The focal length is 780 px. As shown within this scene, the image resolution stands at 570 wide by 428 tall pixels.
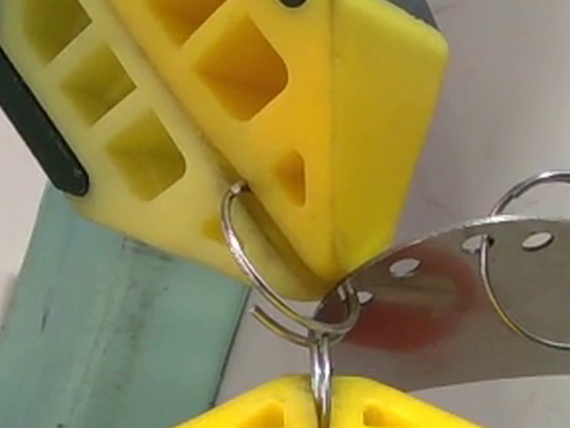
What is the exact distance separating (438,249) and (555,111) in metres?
0.222

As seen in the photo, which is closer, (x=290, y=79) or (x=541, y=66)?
(x=290, y=79)

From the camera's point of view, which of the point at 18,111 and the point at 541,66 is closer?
the point at 18,111

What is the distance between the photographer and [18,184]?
0.808 meters

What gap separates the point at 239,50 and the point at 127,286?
14.58 inches

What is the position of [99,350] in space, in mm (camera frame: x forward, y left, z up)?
(454, 105, -76)

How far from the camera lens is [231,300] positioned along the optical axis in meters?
0.480

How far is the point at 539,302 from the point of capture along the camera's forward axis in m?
0.113

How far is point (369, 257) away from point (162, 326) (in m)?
0.375

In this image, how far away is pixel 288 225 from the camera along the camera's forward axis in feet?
0.321

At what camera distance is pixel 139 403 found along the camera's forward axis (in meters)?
0.466

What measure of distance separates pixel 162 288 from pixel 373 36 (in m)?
0.382

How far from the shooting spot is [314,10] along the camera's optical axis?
0.292ft

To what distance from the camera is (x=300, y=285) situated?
0.100m

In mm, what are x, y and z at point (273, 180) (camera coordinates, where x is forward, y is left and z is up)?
(97, 1, 4)

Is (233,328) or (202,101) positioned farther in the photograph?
(233,328)

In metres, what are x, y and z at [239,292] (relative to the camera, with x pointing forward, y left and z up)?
(0.481, 0.027, -0.047)

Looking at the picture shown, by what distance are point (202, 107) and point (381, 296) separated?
35 millimetres

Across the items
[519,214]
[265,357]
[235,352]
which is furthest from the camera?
[235,352]

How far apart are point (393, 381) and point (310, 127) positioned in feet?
0.148

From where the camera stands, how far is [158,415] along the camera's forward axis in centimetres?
47.2

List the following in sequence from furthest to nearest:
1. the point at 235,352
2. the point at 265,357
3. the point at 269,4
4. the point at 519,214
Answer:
the point at 235,352, the point at 265,357, the point at 519,214, the point at 269,4

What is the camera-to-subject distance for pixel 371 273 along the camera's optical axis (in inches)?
4.00
